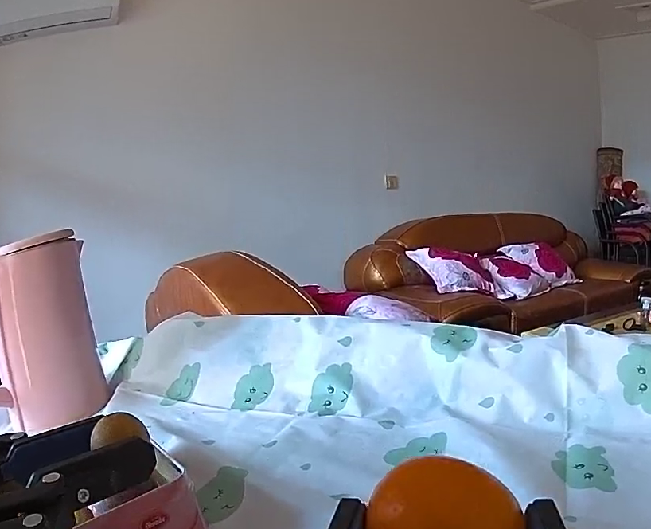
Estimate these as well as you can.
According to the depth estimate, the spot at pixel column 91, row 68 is 2.29 m from the camera.
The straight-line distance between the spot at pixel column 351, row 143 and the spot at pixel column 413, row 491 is 3.05 m.
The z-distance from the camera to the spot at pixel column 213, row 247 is 2.66 m.
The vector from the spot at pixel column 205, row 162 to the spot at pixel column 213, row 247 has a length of 0.47 m.
